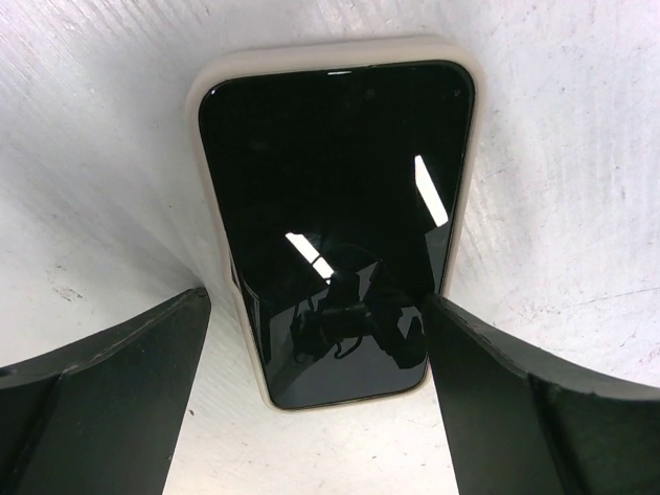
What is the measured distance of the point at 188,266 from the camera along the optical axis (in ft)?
0.460

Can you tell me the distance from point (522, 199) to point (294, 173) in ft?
0.262

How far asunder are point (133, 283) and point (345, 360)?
0.281 ft

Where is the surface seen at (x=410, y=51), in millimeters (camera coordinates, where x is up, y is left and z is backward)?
(48, -20, -102)

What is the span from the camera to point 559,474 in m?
0.065

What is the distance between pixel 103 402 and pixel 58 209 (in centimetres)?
6.8

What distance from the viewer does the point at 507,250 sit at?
155 mm

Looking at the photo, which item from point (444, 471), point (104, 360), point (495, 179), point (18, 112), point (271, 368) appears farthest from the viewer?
point (444, 471)

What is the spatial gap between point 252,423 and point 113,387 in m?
0.137

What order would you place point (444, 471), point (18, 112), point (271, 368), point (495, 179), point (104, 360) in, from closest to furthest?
1. point (104, 360)
2. point (18, 112)
3. point (495, 179)
4. point (271, 368)
5. point (444, 471)

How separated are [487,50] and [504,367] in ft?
0.264

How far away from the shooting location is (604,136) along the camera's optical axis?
12.9cm

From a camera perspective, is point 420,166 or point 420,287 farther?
point 420,287

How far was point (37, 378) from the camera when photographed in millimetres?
67

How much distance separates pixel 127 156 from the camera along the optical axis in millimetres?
114

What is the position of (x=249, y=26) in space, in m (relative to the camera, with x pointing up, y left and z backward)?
(0.053, 0.019, -0.098)

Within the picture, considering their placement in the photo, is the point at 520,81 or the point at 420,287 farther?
the point at 420,287

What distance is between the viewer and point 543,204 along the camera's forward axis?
143 millimetres

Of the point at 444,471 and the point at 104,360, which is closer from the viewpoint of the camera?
the point at 104,360

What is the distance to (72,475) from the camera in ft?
0.244

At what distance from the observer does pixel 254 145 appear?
0.358 ft

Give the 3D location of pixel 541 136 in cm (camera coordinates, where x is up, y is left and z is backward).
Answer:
(3.4, -6.5, -12.6)

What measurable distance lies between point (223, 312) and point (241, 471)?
139 mm
